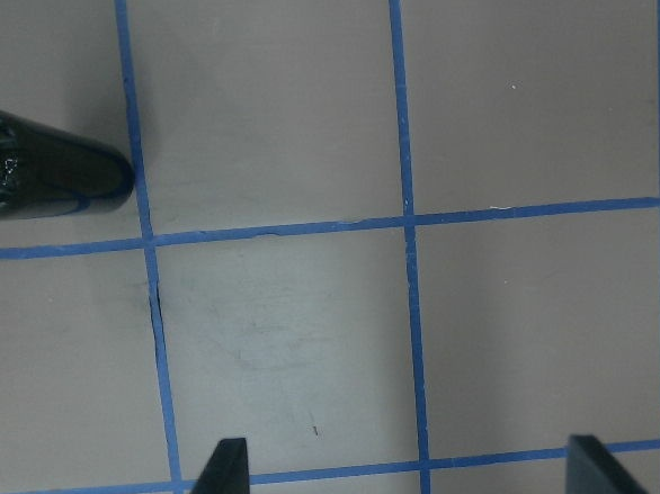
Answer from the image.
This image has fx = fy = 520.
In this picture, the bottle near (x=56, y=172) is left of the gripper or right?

left

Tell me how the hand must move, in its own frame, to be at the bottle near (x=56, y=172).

22.3 cm left / 9.7 cm up / 20.8 cm forward

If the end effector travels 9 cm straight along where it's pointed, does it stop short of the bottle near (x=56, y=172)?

yep

